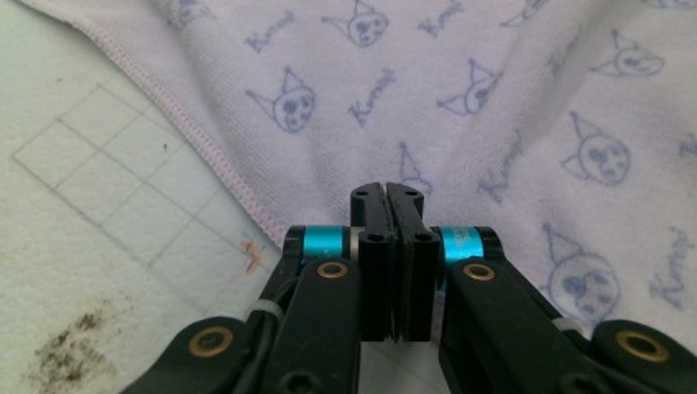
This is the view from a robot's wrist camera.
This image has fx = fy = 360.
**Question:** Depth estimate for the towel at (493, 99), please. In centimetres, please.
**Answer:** 13.3 cm.

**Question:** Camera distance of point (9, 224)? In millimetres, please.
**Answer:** 116 mm.

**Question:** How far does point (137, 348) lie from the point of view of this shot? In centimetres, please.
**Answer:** 10.0 cm.

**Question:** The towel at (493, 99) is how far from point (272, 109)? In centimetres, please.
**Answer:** 8.4 cm.

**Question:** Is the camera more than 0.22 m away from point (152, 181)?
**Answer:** Nope.

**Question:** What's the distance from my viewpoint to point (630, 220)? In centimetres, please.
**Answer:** 10.5 cm.

